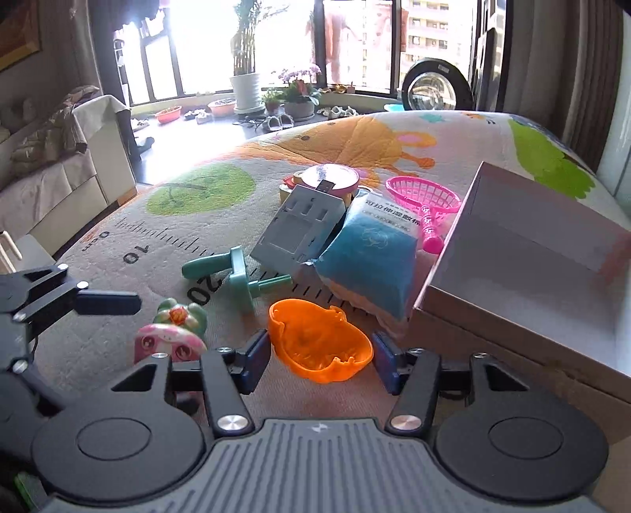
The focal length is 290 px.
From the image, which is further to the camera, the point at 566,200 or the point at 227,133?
the point at 227,133

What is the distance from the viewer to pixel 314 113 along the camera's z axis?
2.311 metres

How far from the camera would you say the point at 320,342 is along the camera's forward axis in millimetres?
128

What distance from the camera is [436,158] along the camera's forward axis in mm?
375

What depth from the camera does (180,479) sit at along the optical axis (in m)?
0.037

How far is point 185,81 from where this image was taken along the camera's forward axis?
279.4 cm

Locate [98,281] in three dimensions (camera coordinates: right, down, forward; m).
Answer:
(-0.229, 0.019, 0.240)

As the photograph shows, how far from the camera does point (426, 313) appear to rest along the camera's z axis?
5.69 inches

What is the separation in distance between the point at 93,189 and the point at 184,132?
1.463m

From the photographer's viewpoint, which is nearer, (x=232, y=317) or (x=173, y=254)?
(x=232, y=317)

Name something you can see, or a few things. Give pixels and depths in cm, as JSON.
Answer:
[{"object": "orange plastic mould", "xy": [316, 339], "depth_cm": 12.8}, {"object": "blue cotton-pad packet", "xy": [375, 253], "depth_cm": 18.7}, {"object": "grey plastic holder", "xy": [304, 229], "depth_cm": 23.2}, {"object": "open pink box", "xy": [532, 253], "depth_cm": 23.4}, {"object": "teal toy scooter", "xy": [241, 276], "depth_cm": 20.4}, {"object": "pink toy racket", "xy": [426, 197], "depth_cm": 27.8}]

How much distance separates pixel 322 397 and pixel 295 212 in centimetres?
14.8

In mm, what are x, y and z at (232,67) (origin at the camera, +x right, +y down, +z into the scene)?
(-804, -1785, 2149)

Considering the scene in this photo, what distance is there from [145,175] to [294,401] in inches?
81.74

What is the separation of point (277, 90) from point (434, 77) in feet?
4.530

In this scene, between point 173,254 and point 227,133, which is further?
point 227,133

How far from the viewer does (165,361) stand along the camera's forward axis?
0.254 ft

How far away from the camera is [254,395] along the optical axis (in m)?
0.165
